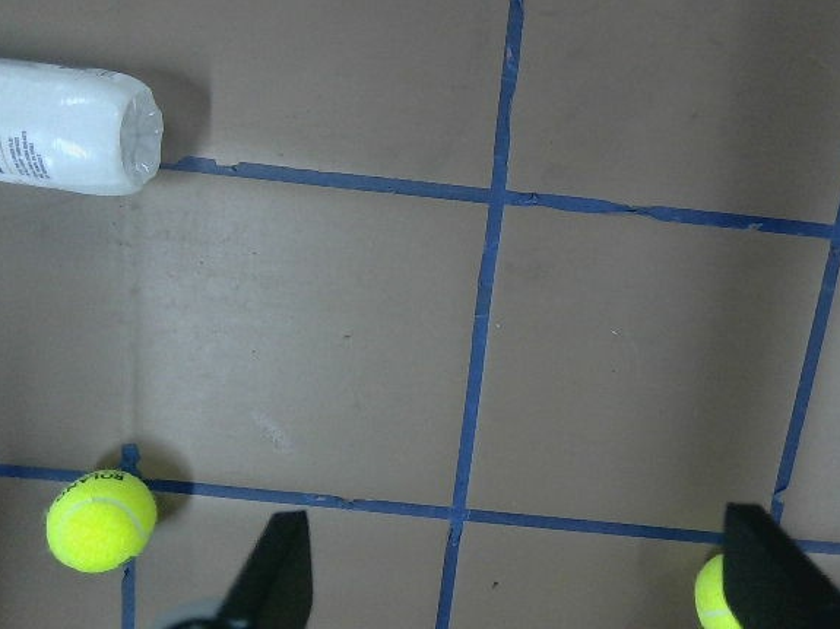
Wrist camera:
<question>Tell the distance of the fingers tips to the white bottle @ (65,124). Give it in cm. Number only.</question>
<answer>35.2</answer>
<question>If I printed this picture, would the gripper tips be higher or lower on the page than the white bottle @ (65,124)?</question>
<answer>lower</answer>
